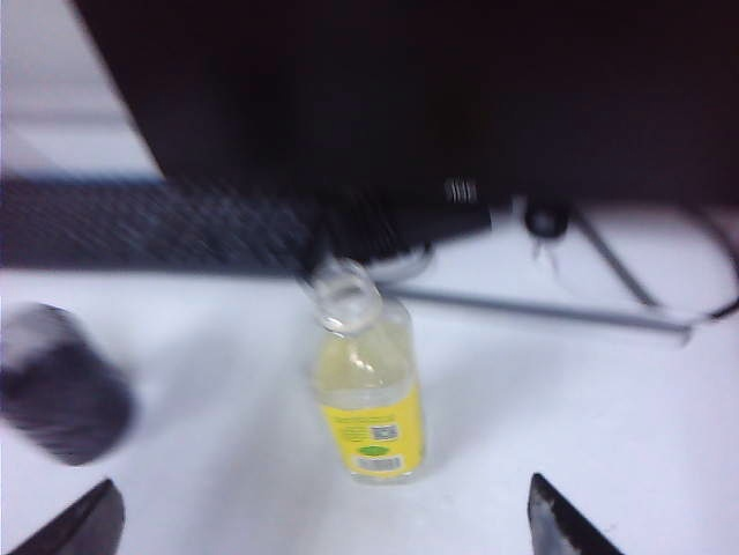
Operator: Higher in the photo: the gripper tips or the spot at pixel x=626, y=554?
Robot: The gripper tips.
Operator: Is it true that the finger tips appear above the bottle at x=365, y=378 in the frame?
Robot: No.
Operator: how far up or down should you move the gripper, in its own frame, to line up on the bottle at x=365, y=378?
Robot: Down by 105 mm.
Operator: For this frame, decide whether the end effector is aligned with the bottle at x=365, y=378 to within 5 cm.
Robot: No.
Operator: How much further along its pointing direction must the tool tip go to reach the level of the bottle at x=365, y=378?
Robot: 141 mm.
